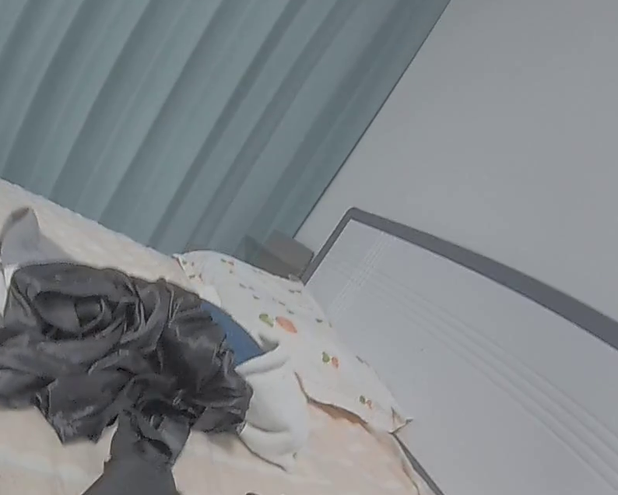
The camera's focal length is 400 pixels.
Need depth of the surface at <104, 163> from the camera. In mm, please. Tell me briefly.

Relative to the camera, the surface at <104, 163> sits at a depth of 1364mm.

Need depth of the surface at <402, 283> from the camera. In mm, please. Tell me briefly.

Relative to the camera, the surface at <402, 283> sits at a depth of 1086mm.

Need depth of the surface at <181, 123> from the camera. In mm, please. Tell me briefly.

Relative to the camera, the surface at <181, 123> sits at a depth of 1457mm.

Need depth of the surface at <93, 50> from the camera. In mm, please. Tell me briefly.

Relative to the camera, the surface at <93, 50> sits at a depth of 1268mm.

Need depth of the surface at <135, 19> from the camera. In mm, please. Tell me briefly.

Relative to the camera, the surface at <135, 19> sits at a depth of 1304mm.

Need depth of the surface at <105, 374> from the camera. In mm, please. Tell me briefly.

Relative to the camera, the surface at <105, 374> sits at a depth of 312mm.

